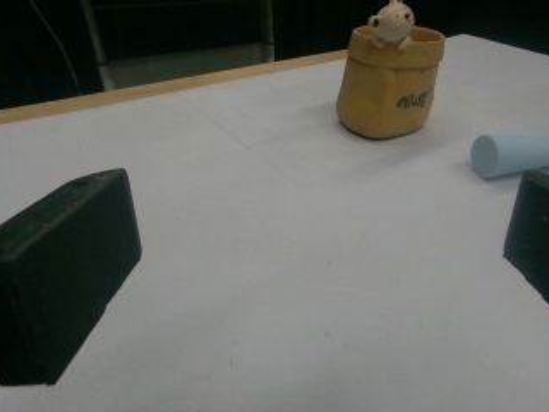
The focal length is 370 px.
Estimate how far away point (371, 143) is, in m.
0.312
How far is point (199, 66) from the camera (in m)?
1.708
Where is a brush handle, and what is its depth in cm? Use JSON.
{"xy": [505, 155], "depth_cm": 25.7}
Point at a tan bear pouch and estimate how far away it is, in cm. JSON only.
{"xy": [388, 81], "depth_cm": 28.6}
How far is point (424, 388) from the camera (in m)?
0.143
